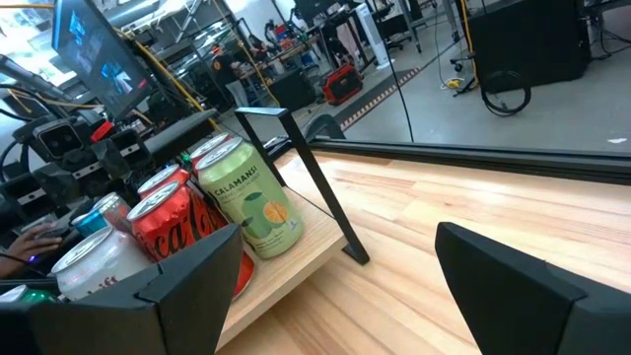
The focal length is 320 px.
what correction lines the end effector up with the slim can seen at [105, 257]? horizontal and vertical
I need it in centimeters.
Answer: left: 18.2, down: 9.7
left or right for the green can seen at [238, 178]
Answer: left
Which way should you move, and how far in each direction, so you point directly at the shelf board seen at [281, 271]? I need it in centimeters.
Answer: left: 4.2, down: 14.0
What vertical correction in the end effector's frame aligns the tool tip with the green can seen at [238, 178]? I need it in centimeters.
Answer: down: 4.9
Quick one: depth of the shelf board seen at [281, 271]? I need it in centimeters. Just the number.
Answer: 31.4
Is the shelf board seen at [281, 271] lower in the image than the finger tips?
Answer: yes
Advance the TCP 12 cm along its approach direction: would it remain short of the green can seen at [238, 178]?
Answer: yes
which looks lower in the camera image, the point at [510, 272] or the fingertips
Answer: the point at [510, 272]
